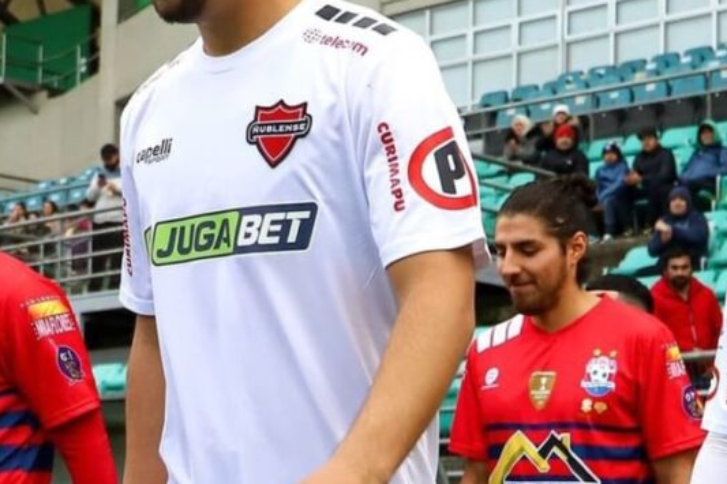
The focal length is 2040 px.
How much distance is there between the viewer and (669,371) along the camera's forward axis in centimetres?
701

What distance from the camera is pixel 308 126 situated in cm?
351

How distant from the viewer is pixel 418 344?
3.15m

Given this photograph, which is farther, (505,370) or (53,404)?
(505,370)

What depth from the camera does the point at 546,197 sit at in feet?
23.8

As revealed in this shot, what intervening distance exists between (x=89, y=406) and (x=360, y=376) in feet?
8.07

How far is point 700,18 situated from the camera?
86.0ft

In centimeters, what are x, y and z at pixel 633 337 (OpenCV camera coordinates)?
(92, 33, 709)

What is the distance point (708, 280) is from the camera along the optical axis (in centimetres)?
1739

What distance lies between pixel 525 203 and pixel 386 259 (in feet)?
12.8

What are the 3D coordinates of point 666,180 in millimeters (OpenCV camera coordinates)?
(2732, -558, 18670)

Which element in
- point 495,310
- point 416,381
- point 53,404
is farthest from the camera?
point 495,310

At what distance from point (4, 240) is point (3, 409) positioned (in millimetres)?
20956

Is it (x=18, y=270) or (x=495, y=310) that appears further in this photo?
(x=495, y=310)

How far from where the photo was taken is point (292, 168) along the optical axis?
350 centimetres

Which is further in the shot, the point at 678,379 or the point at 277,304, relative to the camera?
the point at 678,379

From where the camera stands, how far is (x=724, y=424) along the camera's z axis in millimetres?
5559

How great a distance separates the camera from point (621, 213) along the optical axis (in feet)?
63.0

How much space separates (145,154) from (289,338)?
1.70ft

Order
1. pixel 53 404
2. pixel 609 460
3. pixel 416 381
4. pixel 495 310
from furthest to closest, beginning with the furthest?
1. pixel 495 310
2. pixel 609 460
3. pixel 53 404
4. pixel 416 381

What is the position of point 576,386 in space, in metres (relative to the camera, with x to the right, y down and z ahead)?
(0.73, 0.49, 7.08)

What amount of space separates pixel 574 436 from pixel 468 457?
1.47 ft

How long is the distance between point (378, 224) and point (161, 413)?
31.9 inches
